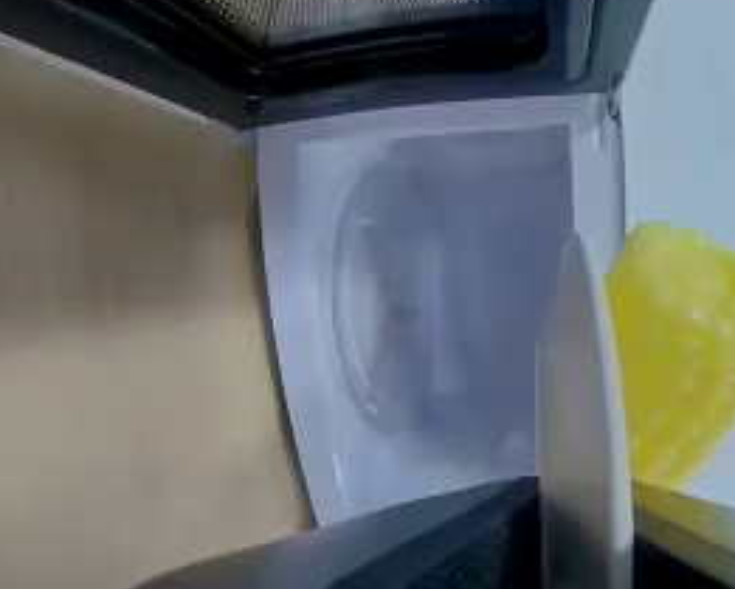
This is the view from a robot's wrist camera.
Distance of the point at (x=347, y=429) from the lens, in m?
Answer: Roughly 0.317 metres.
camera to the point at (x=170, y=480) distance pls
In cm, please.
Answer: 23.1 centimetres or so.
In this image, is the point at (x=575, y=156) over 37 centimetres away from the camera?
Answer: No
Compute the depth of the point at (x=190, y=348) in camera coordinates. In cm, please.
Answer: The camera is 25.4 centimetres from the point at (x=190, y=348).
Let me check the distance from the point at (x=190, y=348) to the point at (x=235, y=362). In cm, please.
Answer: That's roughly 3.9 centimetres.
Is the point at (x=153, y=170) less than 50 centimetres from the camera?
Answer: Yes
